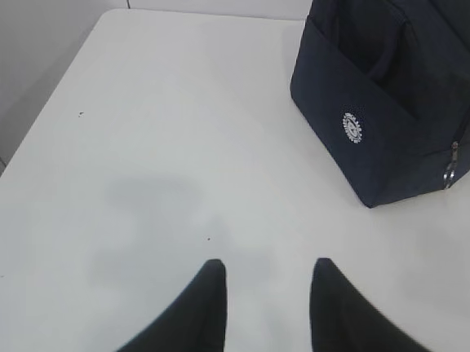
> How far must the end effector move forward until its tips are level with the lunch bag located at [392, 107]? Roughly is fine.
Estimated 21 cm.
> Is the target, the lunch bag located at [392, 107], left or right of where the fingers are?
The lunch bag located at [392, 107]? right.
